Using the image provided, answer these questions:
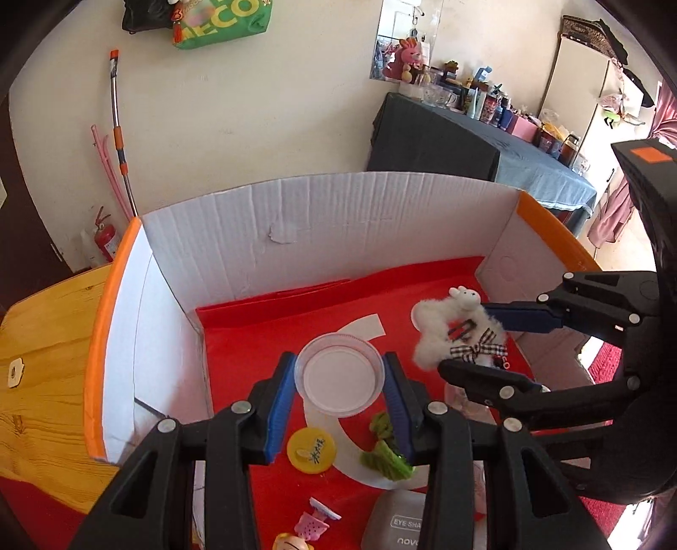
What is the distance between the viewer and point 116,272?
7.4 centimetres

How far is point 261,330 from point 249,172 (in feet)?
3.499

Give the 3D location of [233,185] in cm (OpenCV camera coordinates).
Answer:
(-47.9, -48.9, 103.9)

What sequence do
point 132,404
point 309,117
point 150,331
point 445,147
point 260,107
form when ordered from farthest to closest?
point 309,117 → point 260,107 → point 445,147 → point 150,331 → point 132,404

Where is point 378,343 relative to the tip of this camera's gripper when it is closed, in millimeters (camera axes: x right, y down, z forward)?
(29, 3, 60)

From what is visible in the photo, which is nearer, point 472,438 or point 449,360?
point 472,438

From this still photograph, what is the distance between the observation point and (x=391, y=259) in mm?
193

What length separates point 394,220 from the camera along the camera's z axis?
166mm

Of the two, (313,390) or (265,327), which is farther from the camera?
(265,327)

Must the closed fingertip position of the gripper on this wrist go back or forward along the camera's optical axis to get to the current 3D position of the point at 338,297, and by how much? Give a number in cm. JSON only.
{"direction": "forward", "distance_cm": 6.8}

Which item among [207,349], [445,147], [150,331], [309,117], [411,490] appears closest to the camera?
[150,331]

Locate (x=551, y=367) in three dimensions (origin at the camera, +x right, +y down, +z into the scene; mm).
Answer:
(186, 64, 163)

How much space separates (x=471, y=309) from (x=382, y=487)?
0.119 metres

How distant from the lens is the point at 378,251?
18.2 centimetres

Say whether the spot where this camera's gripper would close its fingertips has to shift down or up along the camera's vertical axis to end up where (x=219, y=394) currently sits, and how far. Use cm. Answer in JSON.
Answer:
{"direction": "down", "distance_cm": 3.3}

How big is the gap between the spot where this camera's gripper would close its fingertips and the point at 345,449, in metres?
0.063

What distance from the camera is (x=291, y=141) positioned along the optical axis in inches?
38.47

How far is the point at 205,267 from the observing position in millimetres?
139

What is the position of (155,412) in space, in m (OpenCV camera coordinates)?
(-0.078, 0.050, 0.081)

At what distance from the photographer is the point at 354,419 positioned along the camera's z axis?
15.4 centimetres

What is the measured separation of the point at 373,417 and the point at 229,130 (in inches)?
43.47

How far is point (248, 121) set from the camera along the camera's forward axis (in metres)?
0.831

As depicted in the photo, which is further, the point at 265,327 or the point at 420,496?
the point at 265,327

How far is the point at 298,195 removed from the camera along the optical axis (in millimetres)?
131

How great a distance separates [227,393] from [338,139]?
1.179 meters

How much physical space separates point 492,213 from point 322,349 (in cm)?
17.6

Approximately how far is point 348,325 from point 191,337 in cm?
11.7
